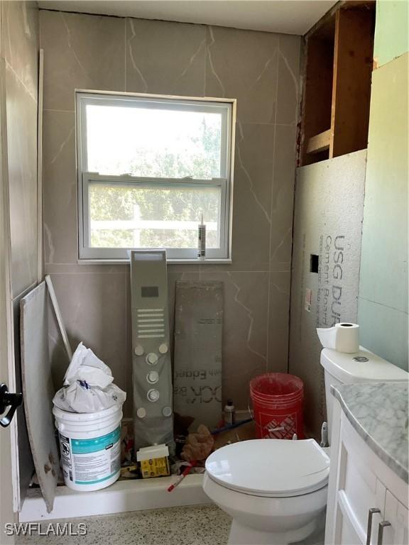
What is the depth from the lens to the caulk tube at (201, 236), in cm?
254.5
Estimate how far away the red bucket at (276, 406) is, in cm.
228.9
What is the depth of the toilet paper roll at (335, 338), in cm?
162.1
